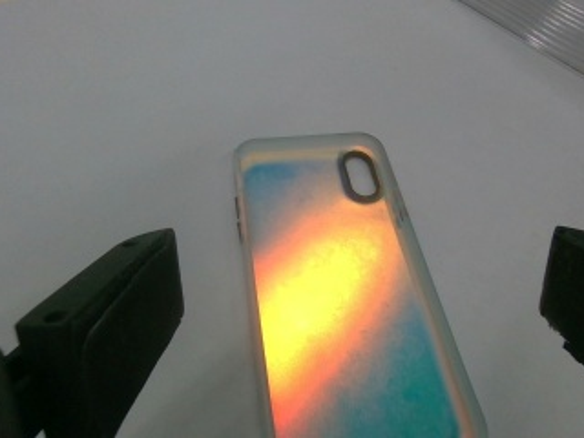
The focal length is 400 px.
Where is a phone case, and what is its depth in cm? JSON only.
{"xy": [345, 302], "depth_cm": 16.1}
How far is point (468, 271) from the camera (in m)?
0.178
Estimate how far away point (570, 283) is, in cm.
8.1
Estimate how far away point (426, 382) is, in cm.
14.8
